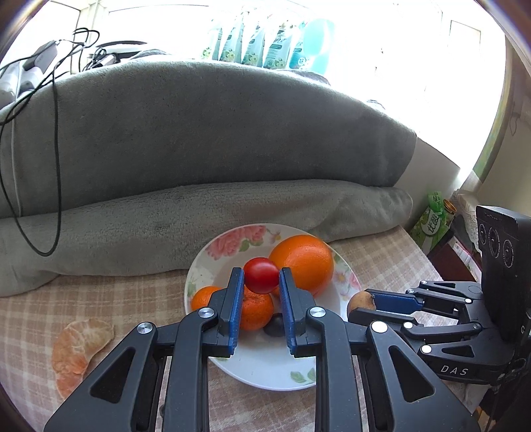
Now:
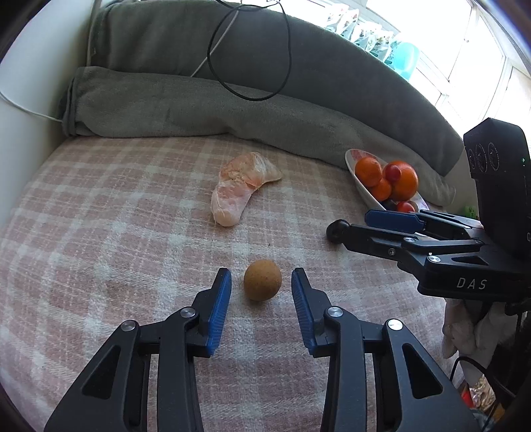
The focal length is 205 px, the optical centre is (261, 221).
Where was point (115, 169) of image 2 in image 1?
out of view
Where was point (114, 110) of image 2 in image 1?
out of view
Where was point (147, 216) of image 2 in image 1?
out of view
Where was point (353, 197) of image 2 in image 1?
hidden
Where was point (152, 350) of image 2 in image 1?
on the gripper
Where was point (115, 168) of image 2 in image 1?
out of view
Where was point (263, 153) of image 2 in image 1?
[97, 296]
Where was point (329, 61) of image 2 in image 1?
[129, 119]
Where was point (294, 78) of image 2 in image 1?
[97, 172]
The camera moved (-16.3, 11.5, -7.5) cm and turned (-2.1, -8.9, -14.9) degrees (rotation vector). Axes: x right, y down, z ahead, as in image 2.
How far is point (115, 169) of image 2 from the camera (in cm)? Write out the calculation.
In image 1: out of view, so can't triangulate
Depth by eye ≈ 16.6 cm
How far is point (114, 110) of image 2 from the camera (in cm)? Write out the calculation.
In image 1: out of view, so can't triangulate
Depth by eye ≈ 18.3 cm
